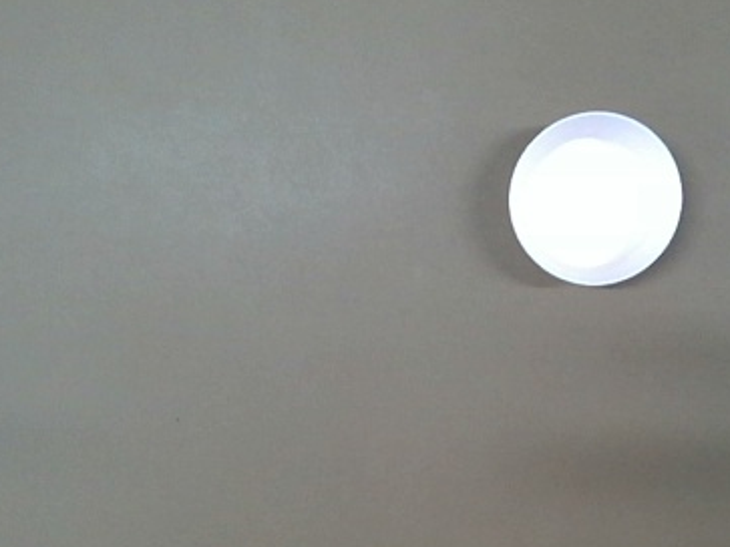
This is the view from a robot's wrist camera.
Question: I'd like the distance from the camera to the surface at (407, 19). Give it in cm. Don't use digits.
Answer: sixty centimetres

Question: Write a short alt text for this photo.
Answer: Round white dish on a plain surface

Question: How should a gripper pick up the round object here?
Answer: Grip it gently by the rim and keep it level as you lift.

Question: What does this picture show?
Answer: A round white bowl sits on a plain grey-brown surface, seen from above.

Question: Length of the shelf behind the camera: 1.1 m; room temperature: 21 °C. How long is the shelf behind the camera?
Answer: The shelf is 1.1 m long.

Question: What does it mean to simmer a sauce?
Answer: Cook it gently just below boiling

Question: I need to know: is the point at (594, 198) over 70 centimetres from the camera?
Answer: no

